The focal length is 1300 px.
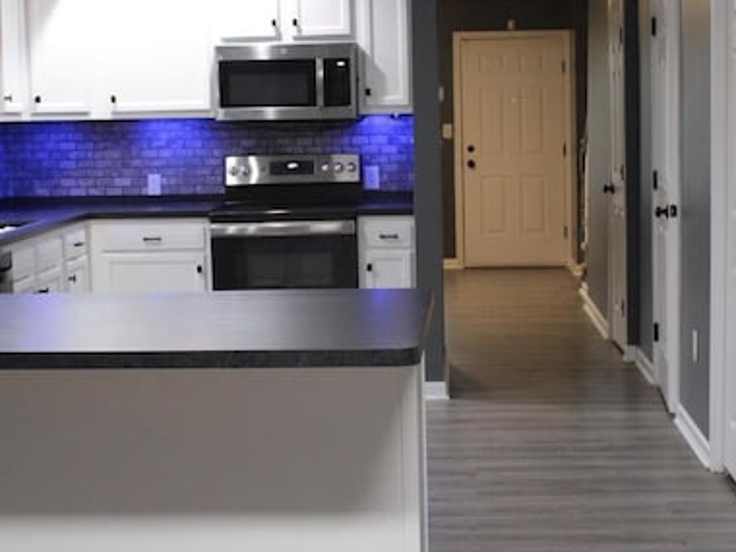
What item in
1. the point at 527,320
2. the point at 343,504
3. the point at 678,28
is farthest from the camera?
the point at 527,320

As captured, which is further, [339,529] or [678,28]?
[678,28]

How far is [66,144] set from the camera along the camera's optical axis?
7353 millimetres

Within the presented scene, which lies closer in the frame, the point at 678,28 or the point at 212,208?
the point at 678,28

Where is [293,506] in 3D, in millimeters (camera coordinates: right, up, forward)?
(-174, -537, 3044)

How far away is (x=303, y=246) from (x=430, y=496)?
2060mm

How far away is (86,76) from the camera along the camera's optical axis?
6.93 metres

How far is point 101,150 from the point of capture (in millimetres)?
7354

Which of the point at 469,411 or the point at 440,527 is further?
the point at 469,411

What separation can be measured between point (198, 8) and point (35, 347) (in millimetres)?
4448

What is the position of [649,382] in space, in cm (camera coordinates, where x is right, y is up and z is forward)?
(142, -54, 663)

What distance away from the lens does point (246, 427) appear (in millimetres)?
3032

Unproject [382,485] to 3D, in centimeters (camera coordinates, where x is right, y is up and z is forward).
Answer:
(3, -48, 302)

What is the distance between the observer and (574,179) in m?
11.0

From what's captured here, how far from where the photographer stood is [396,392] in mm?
2998

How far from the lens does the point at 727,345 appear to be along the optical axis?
4.89 m

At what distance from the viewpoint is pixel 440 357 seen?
641cm

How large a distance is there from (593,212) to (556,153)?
281cm

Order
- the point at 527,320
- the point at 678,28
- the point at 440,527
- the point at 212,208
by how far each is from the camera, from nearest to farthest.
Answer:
the point at 440,527 → the point at 678,28 → the point at 212,208 → the point at 527,320

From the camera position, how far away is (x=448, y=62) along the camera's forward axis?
1105 centimetres

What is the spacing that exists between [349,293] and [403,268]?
10.4 feet

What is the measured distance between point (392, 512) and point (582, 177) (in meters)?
8.10

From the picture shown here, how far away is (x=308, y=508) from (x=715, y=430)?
99.1 inches
